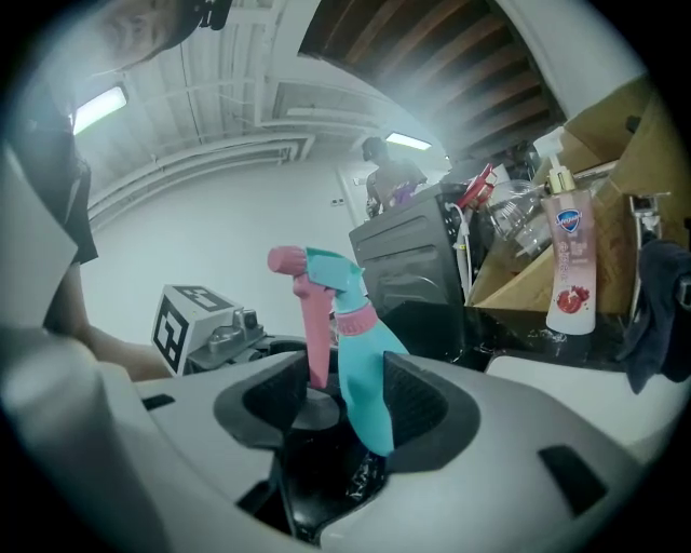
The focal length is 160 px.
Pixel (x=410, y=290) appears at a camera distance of 0.589 m.
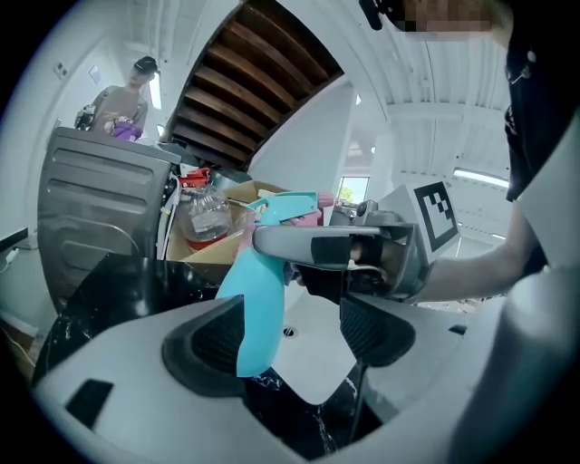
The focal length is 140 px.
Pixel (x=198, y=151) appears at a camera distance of 1.534 m.
